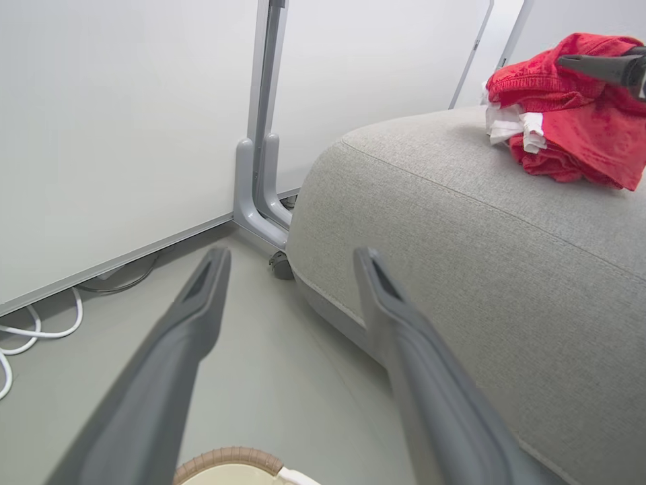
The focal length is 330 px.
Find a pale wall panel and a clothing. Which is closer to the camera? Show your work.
Pale wall panel: at (42, 134), depth ≈ 38.4 cm
Clothing: at (572, 114), depth ≈ 34.5 cm
Comparison: 34.5 < 38.4
Closer: clothing
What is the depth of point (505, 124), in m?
0.393
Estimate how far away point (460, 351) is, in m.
0.366
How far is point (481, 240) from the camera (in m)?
0.329
